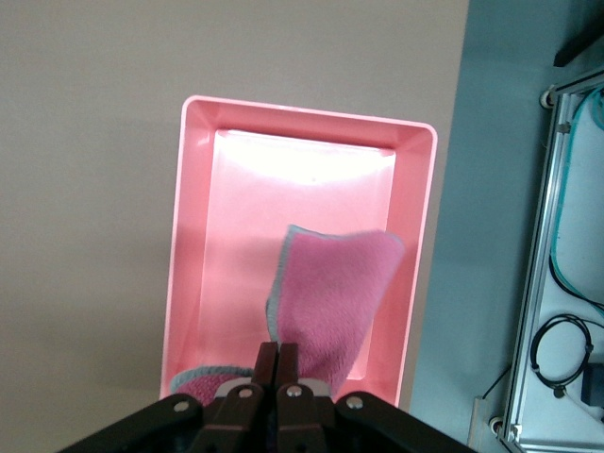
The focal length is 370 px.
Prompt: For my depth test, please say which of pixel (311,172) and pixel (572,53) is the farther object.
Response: pixel (572,53)

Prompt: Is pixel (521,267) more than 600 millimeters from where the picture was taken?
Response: yes

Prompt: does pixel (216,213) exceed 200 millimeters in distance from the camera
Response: yes

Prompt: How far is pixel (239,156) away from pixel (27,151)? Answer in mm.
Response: 251 millimeters

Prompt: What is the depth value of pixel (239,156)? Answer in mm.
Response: 436 millimeters

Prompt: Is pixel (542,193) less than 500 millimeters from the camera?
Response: no

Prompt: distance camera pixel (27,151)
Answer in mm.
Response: 429 millimeters

